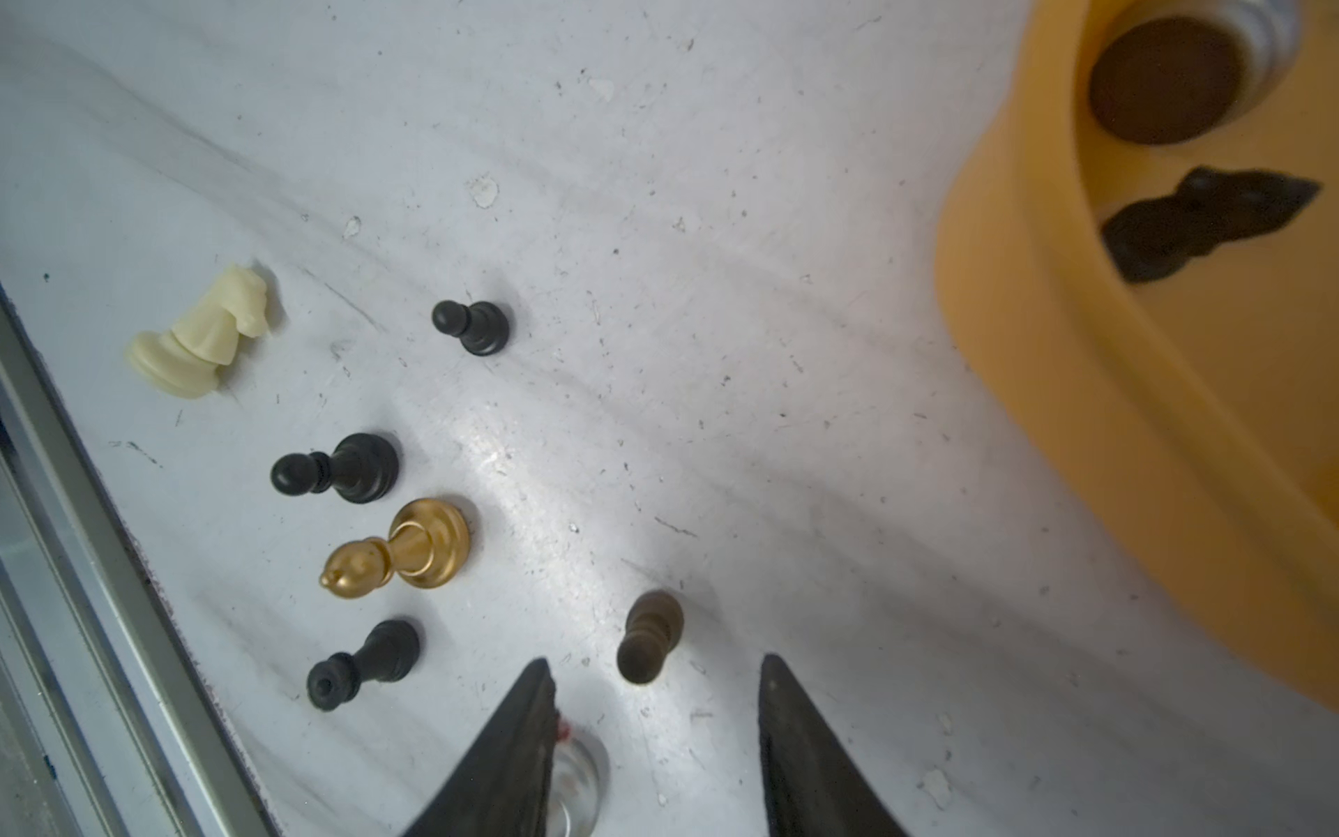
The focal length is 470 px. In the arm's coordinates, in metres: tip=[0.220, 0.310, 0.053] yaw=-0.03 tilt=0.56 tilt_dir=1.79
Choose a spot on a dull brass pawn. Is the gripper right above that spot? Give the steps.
Dull brass pawn: pixel (647, 639)
Going straight down, the gripper lands at: (665, 648)
Offset right in the image ≈ -0.004 m
Offset up in the image ≈ 0.003 m
Image right, in the arm's axes = (cos(yaw), sin(yaw)) = (cos(-0.03), sin(-0.03)) = (1.000, -0.030)
Image up, in the arm's axes = (-sin(yaw), cos(yaw)) = (0.030, 1.000)
Move = offset right * image right + offset up * image up = -0.004 * (1.000, -0.030) + 0.003 * (0.030, 1.000) = (-0.004, 0.003) m
Goal = tip + move = (0.220, 0.310) + (-0.004, 0.003) = (0.216, 0.313) m
Distance to move = sqrt((-0.004)^2 + 0.003^2) = 0.005 m
Lined up (within 0.02 m)? 0.005 < 0.02, so yes
